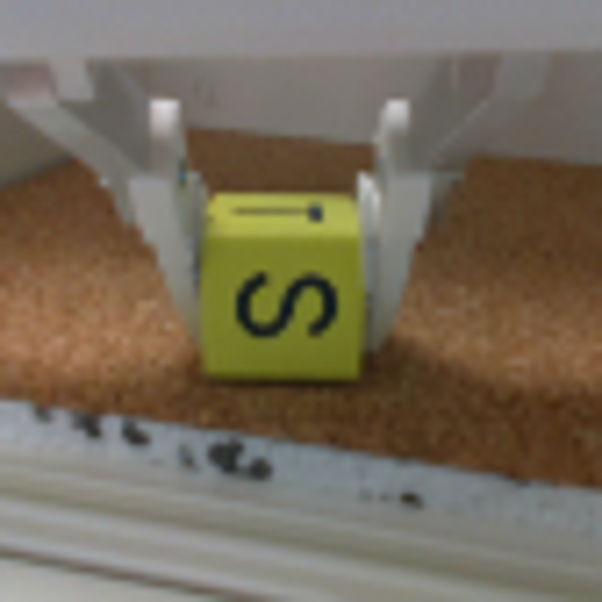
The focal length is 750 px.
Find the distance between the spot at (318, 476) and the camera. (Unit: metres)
0.147 metres.

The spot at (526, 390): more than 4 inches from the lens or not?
Yes.

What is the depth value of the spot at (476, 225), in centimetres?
28.6 centimetres.

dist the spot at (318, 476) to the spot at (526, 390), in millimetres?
56 millimetres.

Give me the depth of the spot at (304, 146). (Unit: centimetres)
40.9 centimetres.

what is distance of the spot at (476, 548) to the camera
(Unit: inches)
5.2 inches.

